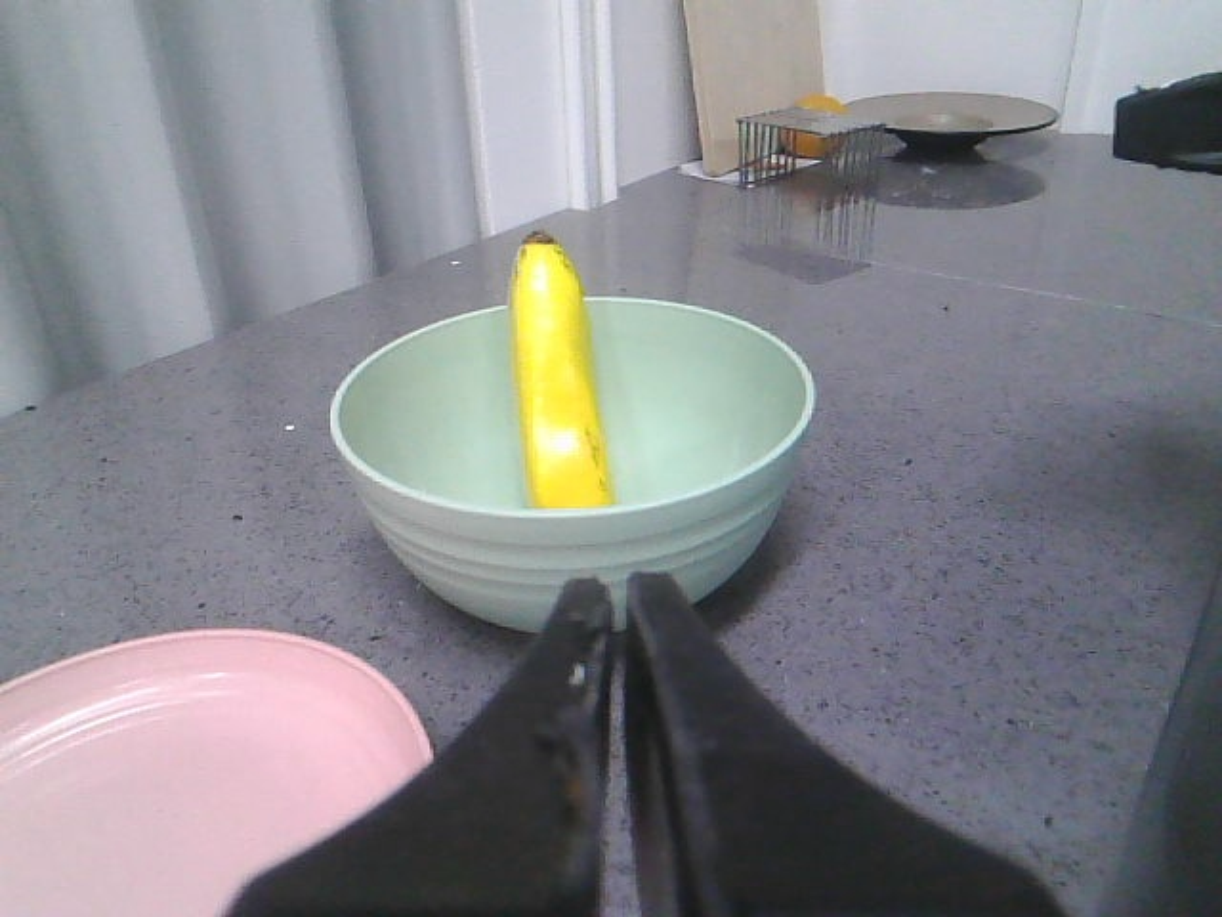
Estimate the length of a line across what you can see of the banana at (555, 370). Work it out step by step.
Real span ≈ 3.8 cm
Edge pixels: (514, 376), (594, 366)
Span in the image = √((594 − 514)² + (376 − 366)²) = 81 px
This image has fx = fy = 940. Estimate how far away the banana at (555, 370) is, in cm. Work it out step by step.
Distance from the camera = focal length × real span / span in the image = 940 × 3.8 / 81 = 44.1 cm
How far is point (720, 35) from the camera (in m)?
0.988
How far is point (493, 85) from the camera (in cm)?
84.7
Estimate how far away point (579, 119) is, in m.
0.907
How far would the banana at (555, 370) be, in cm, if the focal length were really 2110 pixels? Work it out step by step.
Distance from the camera = focal length × real span / span in the image = 2110 × 3.8 / 81 = 99.0 cm
